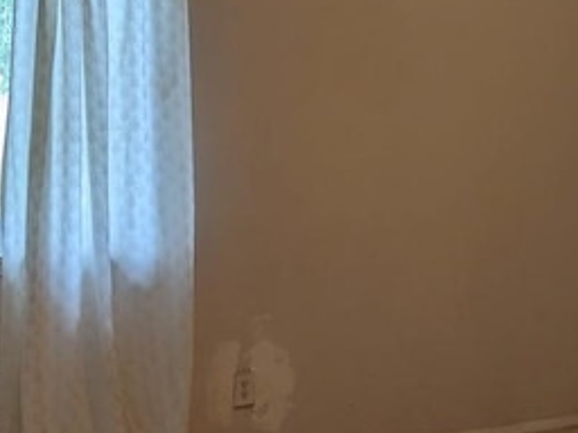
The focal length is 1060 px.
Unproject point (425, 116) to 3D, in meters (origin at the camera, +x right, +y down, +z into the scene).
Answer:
(0.49, -0.36, 3.73)

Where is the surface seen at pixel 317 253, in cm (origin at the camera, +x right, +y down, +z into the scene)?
(10, 13, 365)

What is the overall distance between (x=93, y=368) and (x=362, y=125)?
1.19m

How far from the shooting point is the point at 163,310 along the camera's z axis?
3.31 meters

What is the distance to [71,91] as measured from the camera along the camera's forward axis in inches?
122

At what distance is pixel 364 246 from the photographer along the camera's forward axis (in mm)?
3714

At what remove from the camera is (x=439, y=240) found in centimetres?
382

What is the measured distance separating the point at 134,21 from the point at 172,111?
0.93 ft

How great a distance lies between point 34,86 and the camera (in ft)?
10.1

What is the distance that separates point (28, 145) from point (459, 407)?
1859 mm

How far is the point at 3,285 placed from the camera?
3.17 metres

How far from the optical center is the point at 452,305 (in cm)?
388

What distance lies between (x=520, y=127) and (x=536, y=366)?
0.95 meters

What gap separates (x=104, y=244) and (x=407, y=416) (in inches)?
53.1

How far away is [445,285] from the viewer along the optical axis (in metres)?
3.86

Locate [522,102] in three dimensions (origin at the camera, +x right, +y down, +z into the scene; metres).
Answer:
(0.87, -0.43, 3.88)

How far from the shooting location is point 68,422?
323 cm

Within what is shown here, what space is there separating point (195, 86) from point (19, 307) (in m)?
0.85
